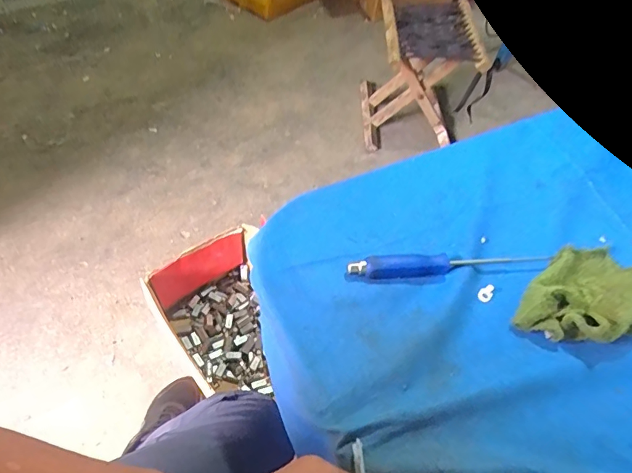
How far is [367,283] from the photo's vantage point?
417mm

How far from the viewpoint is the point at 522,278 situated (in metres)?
0.441

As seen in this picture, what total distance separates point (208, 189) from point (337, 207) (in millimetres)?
915

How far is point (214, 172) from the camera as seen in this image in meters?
1.340

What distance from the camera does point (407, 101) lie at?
1.463 metres

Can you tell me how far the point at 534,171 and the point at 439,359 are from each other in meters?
0.266

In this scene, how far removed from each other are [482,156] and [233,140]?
1.015 meters

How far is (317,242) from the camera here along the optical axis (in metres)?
0.439

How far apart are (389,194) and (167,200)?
3.068ft

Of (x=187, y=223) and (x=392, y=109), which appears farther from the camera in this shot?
(x=392, y=109)

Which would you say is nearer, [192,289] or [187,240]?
[192,289]

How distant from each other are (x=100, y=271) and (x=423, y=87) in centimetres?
105.2

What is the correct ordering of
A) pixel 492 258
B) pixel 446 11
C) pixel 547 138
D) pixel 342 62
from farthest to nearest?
pixel 342 62 → pixel 446 11 → pixel 547 138 → pixel 492 258

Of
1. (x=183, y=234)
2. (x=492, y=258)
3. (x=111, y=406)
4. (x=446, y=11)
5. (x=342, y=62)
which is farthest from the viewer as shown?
(x=342, y=62)

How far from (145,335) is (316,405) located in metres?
0.780

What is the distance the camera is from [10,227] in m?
1.177

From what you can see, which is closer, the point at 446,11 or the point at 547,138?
the point at 547,138

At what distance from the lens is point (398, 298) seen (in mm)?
413

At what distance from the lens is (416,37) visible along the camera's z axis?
129.7 cm

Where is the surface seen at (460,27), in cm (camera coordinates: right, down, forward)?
(39.2, -57.6, 137.4)

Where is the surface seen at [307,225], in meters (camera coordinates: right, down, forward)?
(-0.010, -0.010, 0.450)

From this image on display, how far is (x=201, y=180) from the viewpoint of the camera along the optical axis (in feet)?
4.354

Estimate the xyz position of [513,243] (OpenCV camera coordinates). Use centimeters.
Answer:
(18.9, 0.9, 46.6)
